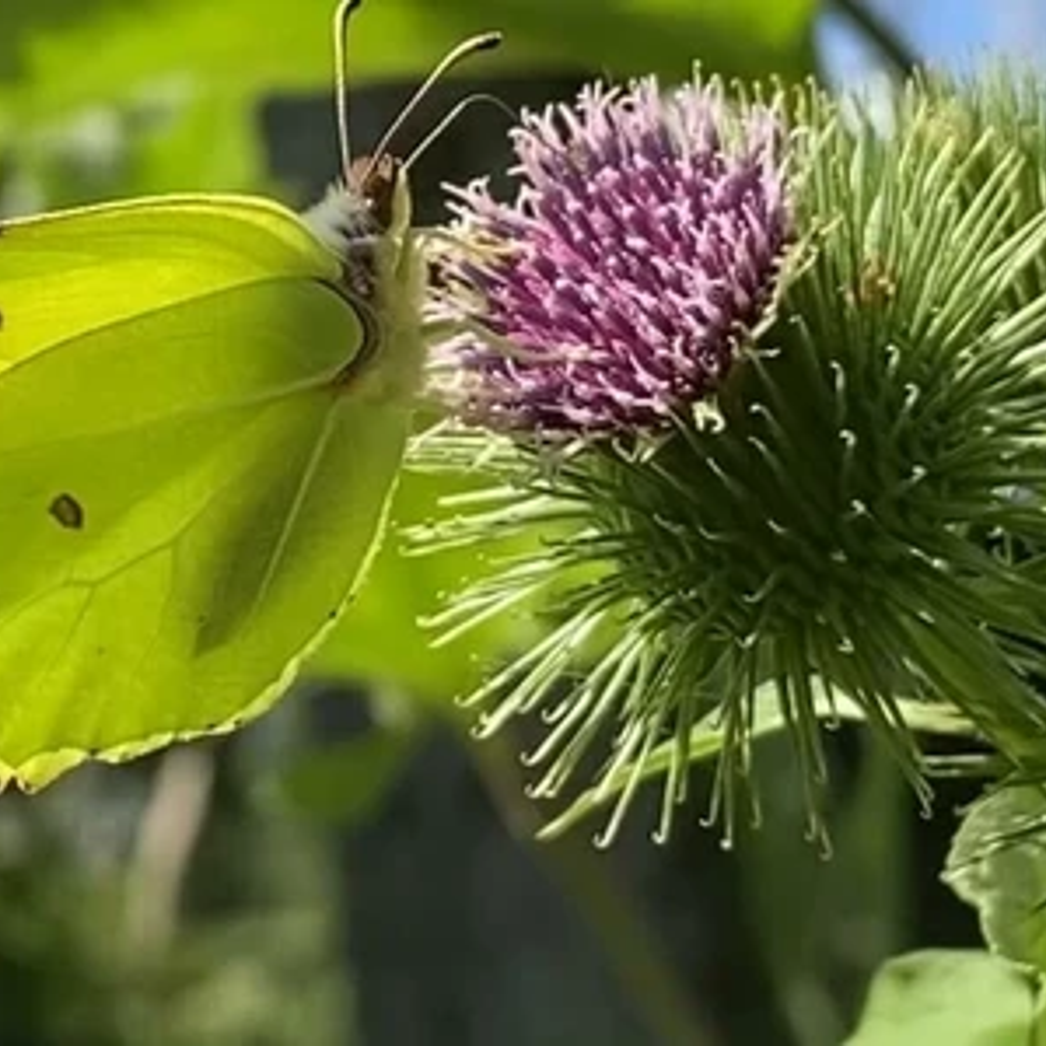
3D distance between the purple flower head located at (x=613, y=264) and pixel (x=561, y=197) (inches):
0.2
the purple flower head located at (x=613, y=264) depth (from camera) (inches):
7.8
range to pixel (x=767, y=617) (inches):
7.7
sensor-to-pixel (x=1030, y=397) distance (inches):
7.8
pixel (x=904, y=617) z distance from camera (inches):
7.7
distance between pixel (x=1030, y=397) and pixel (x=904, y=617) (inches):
0.4
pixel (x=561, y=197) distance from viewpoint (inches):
7.9
